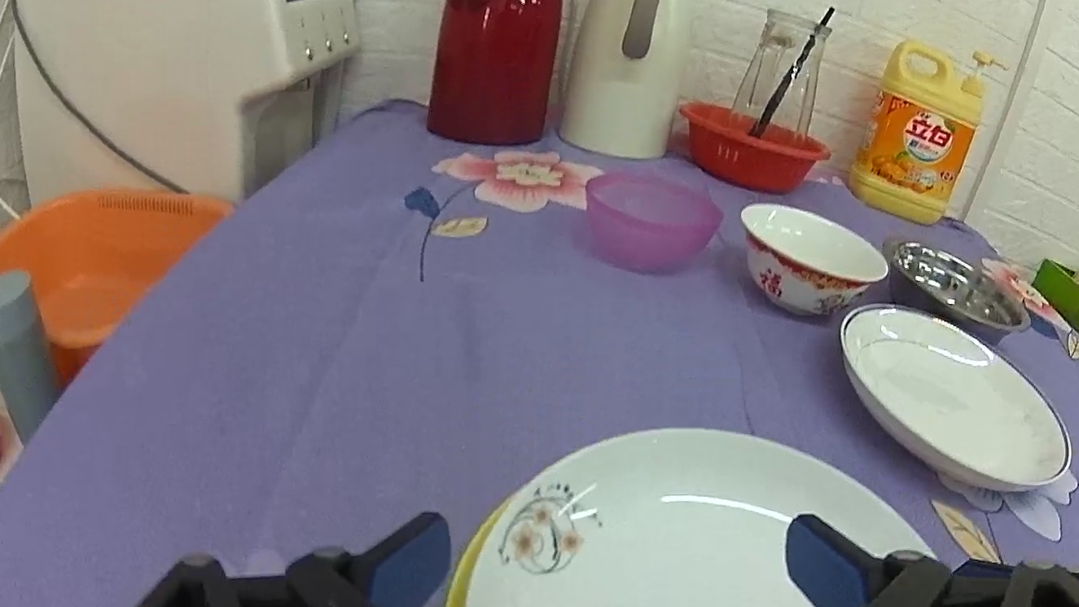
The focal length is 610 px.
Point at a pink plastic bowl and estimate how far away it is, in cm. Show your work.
Location: (652, 229)
Edges: (586, 204), (708, 243)
Size in pixels = sqrt((708 - 586)^2 + (243 - 204)^2) = 128 px
Physical size ≈ 8.9 cm
Depth = focal length * physical size / size in pixels = 610 * 8.9 / 128 = 42.4 cm
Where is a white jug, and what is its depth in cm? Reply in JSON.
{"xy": [636, 50], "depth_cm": 55.0}
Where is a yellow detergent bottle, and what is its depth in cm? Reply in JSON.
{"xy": [925, 131], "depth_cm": 67.7}
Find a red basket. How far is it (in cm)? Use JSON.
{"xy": [754, 147], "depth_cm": 61.4}
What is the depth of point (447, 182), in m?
0.478
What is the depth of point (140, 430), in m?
0.206
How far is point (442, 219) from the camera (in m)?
0.423
